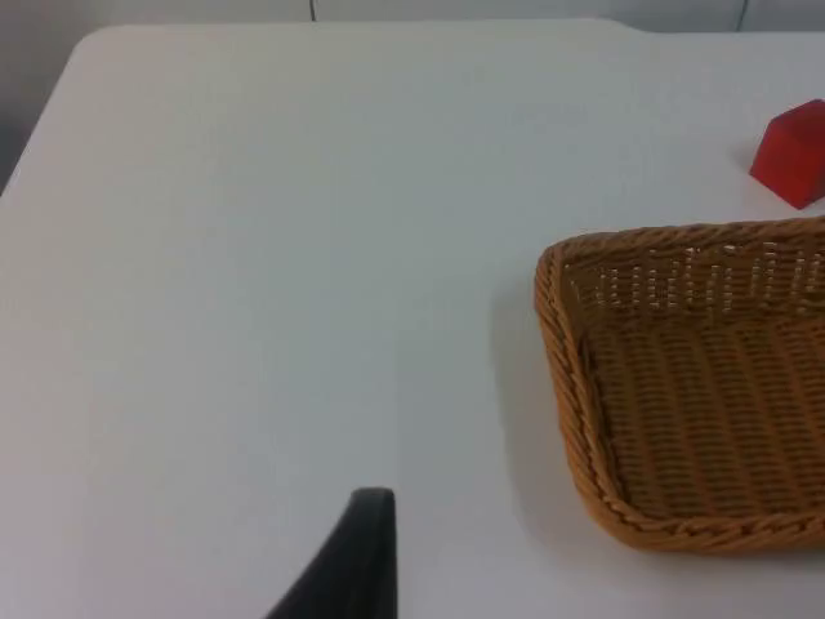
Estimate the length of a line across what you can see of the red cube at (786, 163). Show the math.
Real span ~ 6.4 cm
Edges: (786, 111), (786, 203)
Span in pixels = 203 - 111 = 92 px
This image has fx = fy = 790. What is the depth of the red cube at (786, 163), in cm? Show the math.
Depth = focal length * real span / span in pixels = 790 * 6.4 / 92 = 55.0 cm
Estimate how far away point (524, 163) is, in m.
0.607
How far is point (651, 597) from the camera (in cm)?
39.3
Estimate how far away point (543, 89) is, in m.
0.669
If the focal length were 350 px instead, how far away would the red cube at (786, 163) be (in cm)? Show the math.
Depth = focal length * real span / span in pixels = 350 * 6.4 / 92 = 24.3 cm
